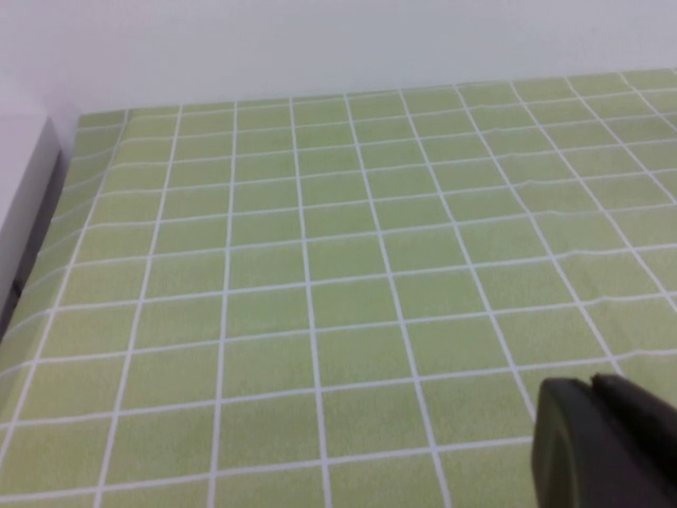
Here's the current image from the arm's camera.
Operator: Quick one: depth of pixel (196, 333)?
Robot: I'd estimate 15.5 in.
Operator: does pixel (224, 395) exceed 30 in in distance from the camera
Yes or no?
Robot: no
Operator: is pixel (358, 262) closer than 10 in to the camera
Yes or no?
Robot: no
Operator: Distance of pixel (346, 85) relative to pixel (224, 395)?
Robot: Estimated: 14.8 in.
